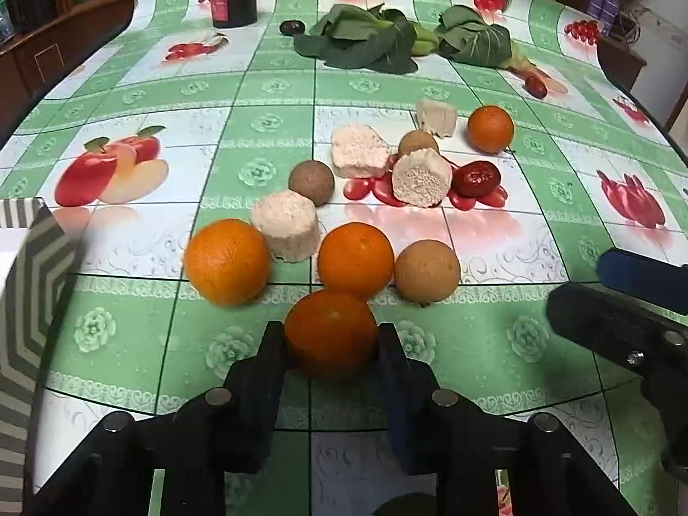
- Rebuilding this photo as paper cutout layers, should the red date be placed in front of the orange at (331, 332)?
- no
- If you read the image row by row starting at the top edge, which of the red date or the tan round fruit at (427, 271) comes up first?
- the red date
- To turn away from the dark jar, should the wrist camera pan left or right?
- right
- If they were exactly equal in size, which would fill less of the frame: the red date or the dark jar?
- the dark jar
